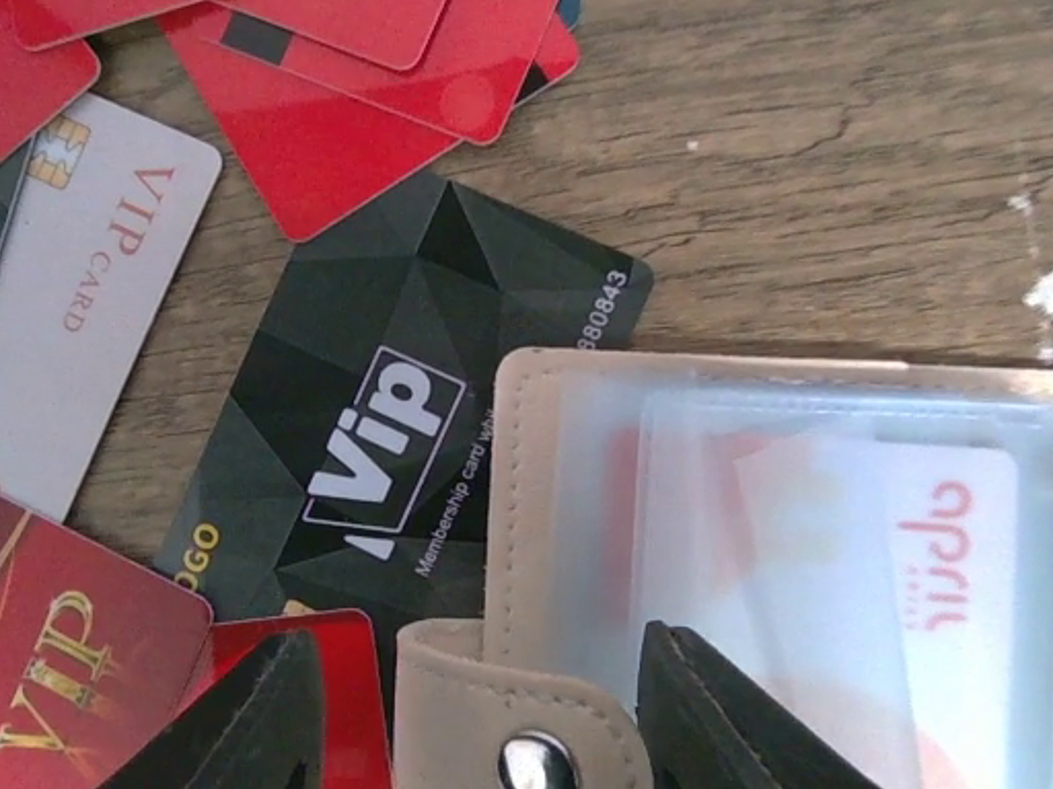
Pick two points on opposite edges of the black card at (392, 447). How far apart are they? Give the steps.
Physical size ≈ 6.9 cm
Edges: (321, 609), (501, 204)
Size in pixels = sqrt((501 - 321)^2 + (609 - 204)^2) = 443 px
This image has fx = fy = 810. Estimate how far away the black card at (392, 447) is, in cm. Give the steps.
Distance from the camera = focal length * physical size / size in pixels = 810 * 6.9 / 443 = 12.6 cm
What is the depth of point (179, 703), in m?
0.126
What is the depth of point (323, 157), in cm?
12.7
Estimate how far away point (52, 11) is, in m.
0.131
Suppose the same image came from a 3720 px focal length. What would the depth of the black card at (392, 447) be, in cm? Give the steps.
Distance from the camera = focal length * physical size / size in pixels = 3720 * 6.9 / 443 = 57.9 cm
